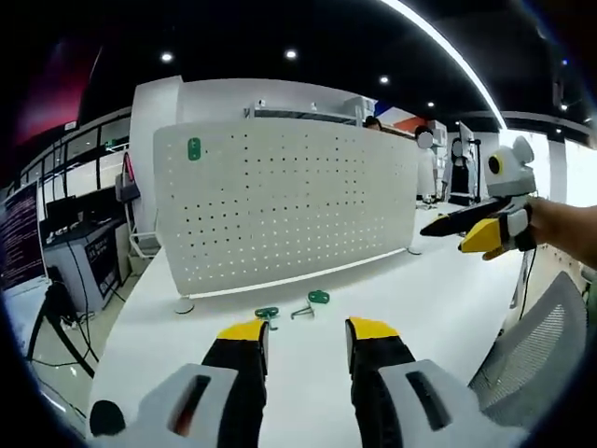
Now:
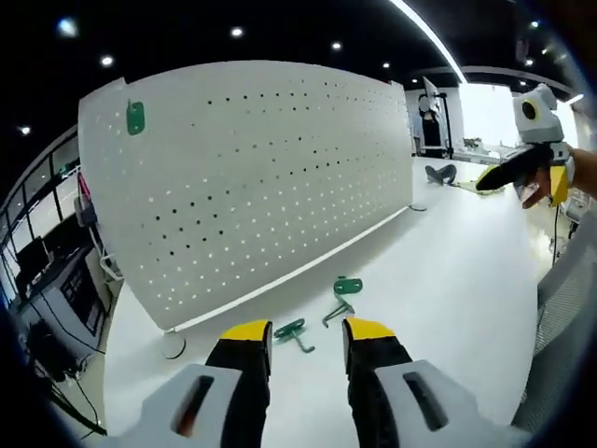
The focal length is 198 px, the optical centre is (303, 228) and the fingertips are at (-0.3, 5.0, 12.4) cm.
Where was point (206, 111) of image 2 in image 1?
[242, 154]
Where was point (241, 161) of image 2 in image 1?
[261, 193]
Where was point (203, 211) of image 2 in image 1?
[230, 221]
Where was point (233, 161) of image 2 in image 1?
[256, 192]
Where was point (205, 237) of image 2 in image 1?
[228, 238]
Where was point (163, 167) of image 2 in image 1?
[207, 187]
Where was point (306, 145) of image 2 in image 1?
[314, 186]
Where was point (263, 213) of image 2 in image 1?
[271, 231]
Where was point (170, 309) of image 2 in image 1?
[191, 280]
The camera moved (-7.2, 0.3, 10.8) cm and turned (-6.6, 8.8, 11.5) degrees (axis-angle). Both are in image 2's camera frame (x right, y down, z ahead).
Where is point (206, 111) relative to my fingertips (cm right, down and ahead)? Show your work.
In image 1: (242, 154)
Lens distortion: too large to triangulate
Depth by eye ≈ 20.0 cm
Right of the camera ≈ -12.6 cm
Down from the camera ≈ -15.2 cm
From the fingertips = (right, down, depth) - fingertips = (-12.6, -15.2, 20.0) - (-0.3, 5.0, 12.4) = (-12.3, -20.2, 7.6) cm
Between the fingers? no
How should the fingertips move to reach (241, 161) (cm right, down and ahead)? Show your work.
In image 1: (261, 193)
Lens distortion: too large to triangulate
Depth by eye ≈ 25.0 cm
Right of the camera ≈ -8.6 cm
Down from the camera ≈ -9.1 cm
From the fingertips = (right, down, depth) - fingertips = (-8.6, -9.1, 25.0) - (-0.3, 5.0, 12.4) = (-8.3, -14.1, 12.6) cm
Between the fingers? no
